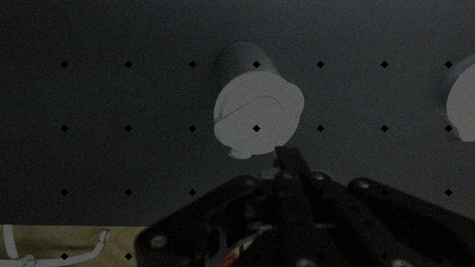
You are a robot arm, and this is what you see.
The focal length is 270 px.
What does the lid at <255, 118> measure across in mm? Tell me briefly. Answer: About 86 millimeters.
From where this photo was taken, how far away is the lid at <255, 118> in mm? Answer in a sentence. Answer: It's 266 millimeters away.
